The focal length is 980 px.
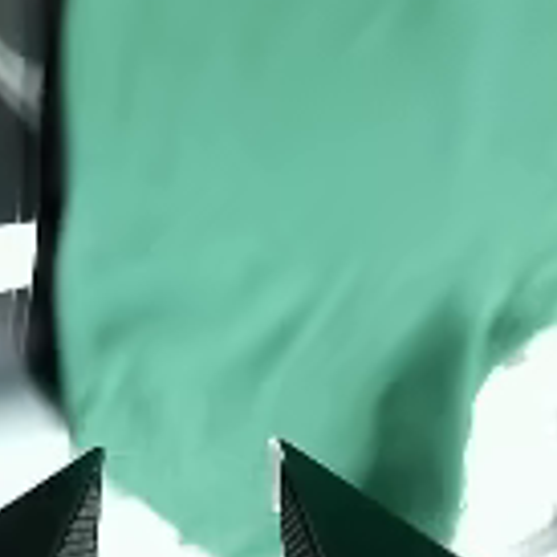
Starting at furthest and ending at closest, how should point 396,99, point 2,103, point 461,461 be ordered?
1. point 461,461
2. point 396,99
3. point 2,103

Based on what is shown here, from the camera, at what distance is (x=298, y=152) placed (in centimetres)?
28.0

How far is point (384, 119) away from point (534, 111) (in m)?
0.075

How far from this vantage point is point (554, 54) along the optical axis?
33.2 centimetres

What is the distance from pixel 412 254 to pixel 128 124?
0.488 feet

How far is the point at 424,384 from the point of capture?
40.8 centimetres

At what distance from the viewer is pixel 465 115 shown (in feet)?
1.062

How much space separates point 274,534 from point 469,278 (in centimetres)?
13.6

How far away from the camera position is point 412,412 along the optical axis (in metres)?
0.412

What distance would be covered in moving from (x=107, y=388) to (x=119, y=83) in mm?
102

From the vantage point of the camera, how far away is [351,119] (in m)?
0.289

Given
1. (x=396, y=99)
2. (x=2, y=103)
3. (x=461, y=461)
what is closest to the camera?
(x=2, y=103)

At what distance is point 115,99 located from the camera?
0.749ft

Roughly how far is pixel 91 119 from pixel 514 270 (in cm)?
23.3

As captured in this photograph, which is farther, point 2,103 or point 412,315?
point 412,315

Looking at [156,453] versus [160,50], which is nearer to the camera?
[160,50]

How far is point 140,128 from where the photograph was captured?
0.238 metres

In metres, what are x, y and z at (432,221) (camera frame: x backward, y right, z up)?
(-0.350, 0.054, 0.020)

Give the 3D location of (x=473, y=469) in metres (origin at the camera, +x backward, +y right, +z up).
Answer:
(-0.505, 0.099, -0.098)

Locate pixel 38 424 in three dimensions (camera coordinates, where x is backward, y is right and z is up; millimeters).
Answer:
(-285, -71, -44)

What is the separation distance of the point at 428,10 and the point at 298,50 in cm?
4.6

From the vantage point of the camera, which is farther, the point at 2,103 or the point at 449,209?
the point at 449,209

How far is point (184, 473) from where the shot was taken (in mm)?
346
